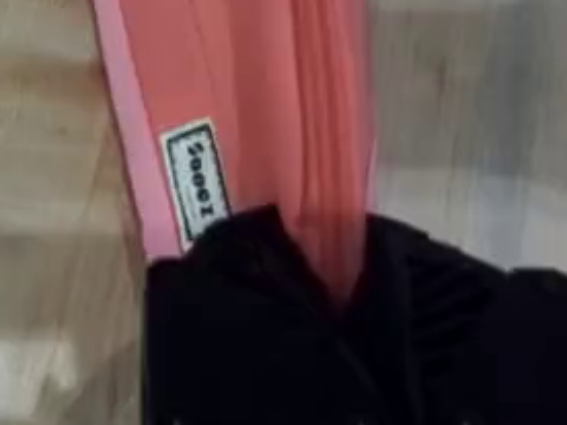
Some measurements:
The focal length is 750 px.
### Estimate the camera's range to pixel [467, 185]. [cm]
29.8 cm

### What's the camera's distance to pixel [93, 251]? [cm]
24.9 cm

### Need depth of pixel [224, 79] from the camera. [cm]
19.7 cm

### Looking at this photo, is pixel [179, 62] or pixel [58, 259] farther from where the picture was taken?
pixel [58, 259]

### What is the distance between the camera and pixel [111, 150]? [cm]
25.7 cm

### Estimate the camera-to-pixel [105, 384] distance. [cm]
24.4 cm

